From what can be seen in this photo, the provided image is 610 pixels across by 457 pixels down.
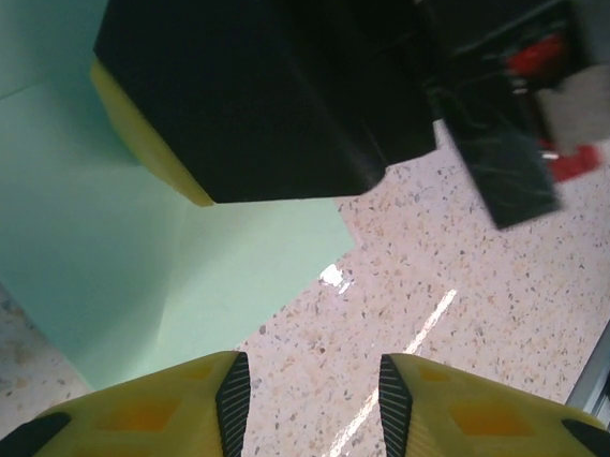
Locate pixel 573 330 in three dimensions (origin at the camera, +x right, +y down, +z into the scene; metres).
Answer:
(0.167, 0.064, 0.258)

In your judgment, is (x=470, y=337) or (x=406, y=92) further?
(x=470, y=337)

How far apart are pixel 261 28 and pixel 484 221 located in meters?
0.171

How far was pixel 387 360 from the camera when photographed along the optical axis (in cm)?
8.6

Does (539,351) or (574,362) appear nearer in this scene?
(539,351)

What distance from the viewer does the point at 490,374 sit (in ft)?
0.702

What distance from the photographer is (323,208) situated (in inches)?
5.94

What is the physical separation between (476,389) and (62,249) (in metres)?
0.102

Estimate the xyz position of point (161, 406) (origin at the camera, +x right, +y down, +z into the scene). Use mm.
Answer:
(-24, 29, 69)

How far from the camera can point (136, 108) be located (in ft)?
0.259

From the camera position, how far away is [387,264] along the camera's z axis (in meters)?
0.170

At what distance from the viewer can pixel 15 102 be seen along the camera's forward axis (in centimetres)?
10.1

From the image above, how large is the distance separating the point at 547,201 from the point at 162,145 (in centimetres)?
6.7

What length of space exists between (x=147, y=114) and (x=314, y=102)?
0.033m

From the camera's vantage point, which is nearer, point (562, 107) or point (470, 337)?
point (562, 107)

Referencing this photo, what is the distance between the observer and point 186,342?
128 mm

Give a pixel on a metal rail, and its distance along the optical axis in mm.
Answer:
(600, 367), 282 mm

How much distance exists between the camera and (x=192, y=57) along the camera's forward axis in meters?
0.068
